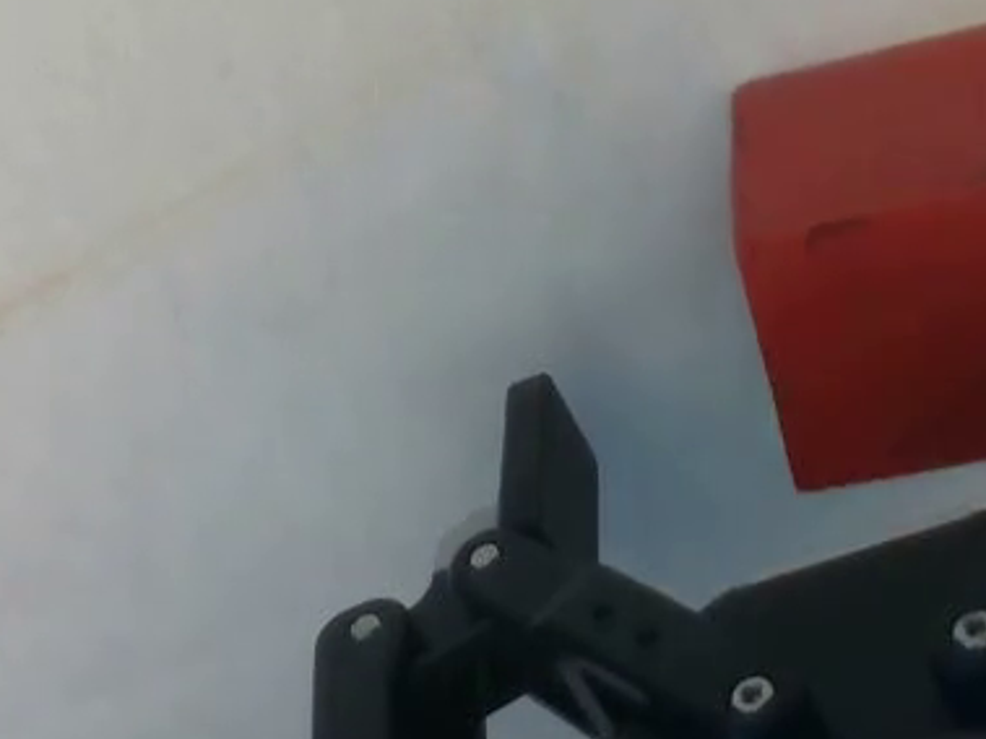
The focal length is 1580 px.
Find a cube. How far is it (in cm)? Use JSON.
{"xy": [922, 253], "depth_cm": 21.7}
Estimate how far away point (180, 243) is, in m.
0.283
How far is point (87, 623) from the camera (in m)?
0.348
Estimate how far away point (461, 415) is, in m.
0.305
